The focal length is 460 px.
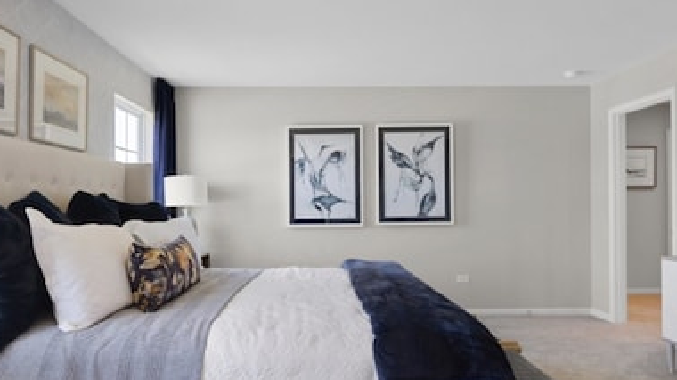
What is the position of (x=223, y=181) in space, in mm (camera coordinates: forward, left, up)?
(4620, 1180, 85)

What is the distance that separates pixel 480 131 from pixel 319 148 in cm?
164

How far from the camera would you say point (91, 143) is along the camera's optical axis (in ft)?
10.2

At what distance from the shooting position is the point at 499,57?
393 cm

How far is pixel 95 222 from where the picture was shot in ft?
7.82

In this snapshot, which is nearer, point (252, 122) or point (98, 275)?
point (98, 275)

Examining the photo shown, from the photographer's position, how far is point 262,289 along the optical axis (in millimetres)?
2240

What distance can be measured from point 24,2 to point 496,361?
2.85m

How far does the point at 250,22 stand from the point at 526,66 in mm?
2516

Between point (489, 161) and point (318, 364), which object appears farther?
point (489, 161)

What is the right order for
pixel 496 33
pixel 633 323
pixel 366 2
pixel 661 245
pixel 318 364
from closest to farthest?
pixel 318 364 < pixel 366 2 < pixel 496 33 < pixel 633 323 < pixel 661 245

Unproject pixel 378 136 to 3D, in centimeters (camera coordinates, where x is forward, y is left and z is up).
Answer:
(467, -39, 53)

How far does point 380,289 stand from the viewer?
6.81ft

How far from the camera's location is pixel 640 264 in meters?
6.06

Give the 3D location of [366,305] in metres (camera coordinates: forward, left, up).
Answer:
(1.84, -0.11, -0.47)

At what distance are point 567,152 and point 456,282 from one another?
173 cm

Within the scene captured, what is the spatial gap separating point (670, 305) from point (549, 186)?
1.86 meters

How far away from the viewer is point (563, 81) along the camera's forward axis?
15.3ft

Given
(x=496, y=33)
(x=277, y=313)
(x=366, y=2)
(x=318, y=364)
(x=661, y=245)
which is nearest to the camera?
(x=318, y=364)

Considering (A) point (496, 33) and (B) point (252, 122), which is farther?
(B) point (252, 122)

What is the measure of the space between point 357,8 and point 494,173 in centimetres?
257

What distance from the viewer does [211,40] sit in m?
3.34

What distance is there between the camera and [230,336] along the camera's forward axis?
1511 mm
